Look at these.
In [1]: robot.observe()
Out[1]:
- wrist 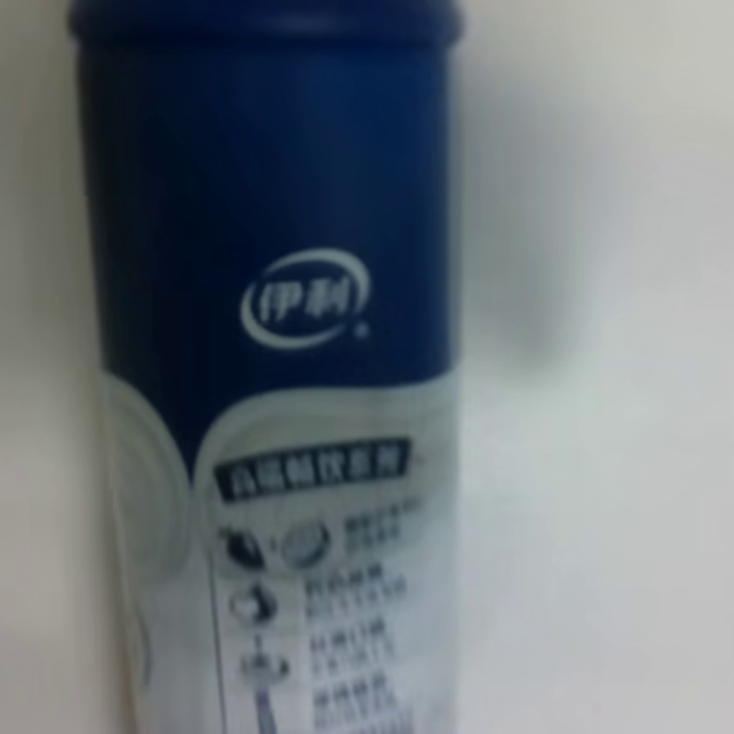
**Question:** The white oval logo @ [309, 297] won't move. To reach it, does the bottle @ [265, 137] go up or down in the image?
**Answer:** Down

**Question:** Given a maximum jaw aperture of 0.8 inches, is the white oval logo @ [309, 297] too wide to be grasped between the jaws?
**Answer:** No

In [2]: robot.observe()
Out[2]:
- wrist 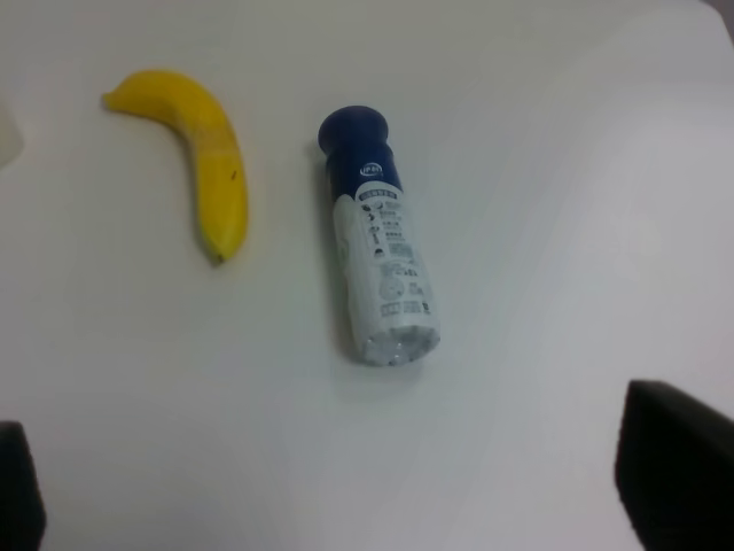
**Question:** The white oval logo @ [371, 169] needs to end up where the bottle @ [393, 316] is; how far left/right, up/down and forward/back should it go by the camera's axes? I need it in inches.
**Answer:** 0.5 inches to the right, 3.5 inches down and 2.3 inches back

